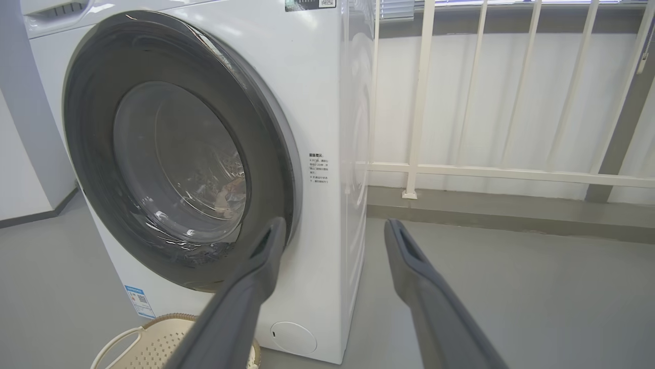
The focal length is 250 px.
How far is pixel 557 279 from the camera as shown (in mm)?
789

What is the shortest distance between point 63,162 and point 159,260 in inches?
56.10

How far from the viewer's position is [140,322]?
2.185 feet

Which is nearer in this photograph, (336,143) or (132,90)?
(336,143)

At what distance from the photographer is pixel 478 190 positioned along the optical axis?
1221 millimetres

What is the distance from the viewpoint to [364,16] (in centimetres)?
44.5

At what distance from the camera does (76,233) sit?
3.713ft

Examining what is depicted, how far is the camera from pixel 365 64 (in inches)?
20.18

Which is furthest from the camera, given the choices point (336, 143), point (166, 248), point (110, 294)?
point (110, 294)

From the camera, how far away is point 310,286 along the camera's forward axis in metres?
0.462

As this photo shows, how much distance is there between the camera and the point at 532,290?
0.750 metres

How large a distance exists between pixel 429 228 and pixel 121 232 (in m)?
1.066

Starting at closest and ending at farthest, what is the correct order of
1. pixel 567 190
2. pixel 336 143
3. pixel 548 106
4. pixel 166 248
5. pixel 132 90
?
pixel 336 143 → pixel 132 90 → pixel 166 248 → pixel 548 106 → pixel 567 190

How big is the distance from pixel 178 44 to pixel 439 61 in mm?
995

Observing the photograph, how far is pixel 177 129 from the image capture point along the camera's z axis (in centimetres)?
47.8

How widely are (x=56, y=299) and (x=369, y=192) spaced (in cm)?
121.7

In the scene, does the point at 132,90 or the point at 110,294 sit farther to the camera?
the point at 110,294

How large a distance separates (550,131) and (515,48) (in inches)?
14.73

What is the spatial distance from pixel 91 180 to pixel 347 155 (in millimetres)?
491

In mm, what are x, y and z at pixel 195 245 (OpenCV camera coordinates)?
(-257, 120, 483)

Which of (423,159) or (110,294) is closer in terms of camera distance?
(110,294)

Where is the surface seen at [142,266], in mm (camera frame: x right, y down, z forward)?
(-435, 193, 571)

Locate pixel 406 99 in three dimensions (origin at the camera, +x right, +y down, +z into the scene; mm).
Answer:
(338, -364, 1069)
